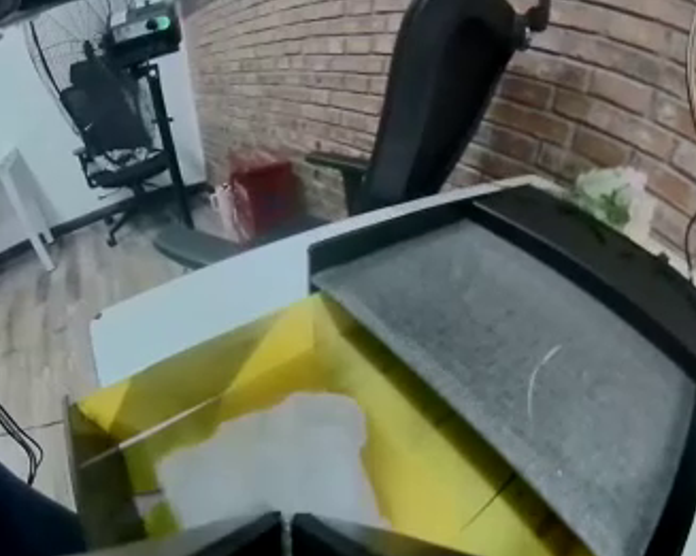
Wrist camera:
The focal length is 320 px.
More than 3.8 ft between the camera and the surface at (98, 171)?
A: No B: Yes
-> B
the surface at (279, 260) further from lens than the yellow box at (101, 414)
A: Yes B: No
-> A
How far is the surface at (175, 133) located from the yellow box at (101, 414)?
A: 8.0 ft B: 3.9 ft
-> A
